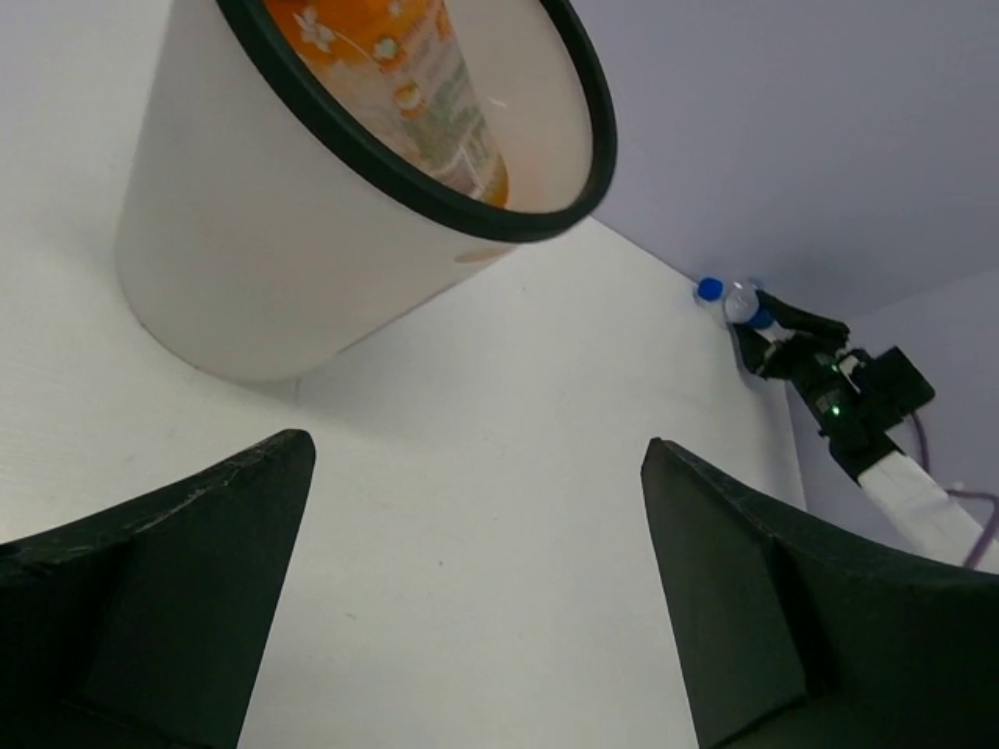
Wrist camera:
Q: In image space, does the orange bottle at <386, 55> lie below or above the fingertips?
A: Above
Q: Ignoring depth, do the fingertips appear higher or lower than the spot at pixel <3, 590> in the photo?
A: Higher
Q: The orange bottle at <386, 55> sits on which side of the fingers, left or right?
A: Left
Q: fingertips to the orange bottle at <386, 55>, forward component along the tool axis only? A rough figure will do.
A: Roughly 14 cm
